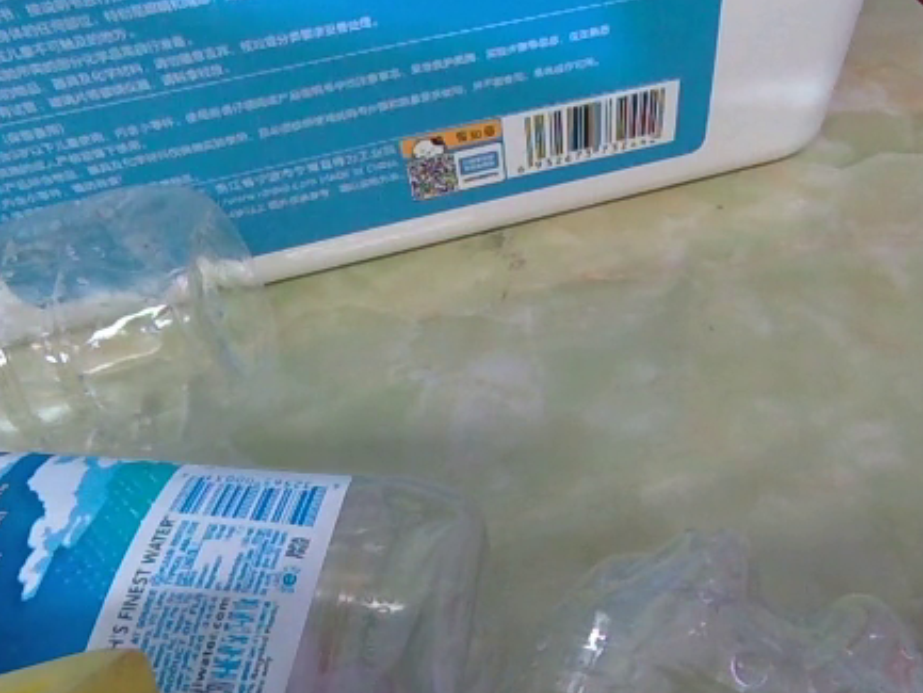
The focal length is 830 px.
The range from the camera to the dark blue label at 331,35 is 17.7cm.
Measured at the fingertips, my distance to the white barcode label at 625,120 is 16.0cm.
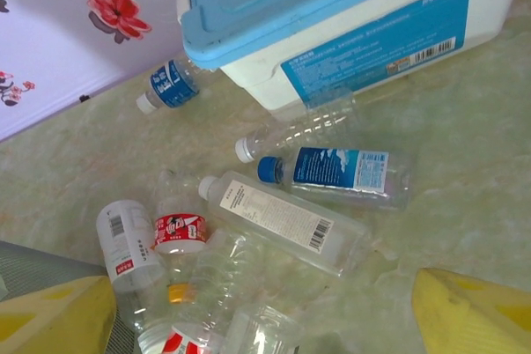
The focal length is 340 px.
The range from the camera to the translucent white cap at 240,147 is 43.4cm.
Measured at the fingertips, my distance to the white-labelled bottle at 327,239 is 23.2cm.
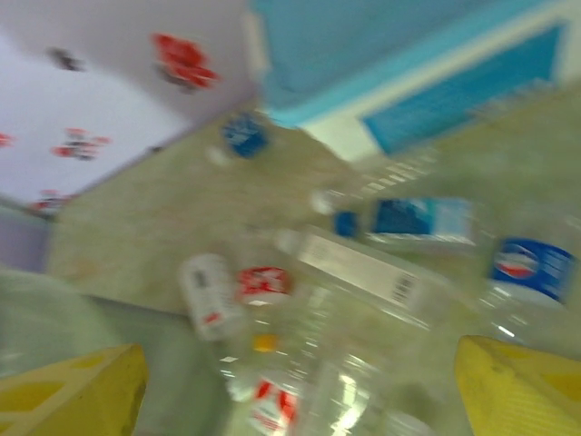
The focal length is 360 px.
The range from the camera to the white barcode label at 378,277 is 35.0cm.
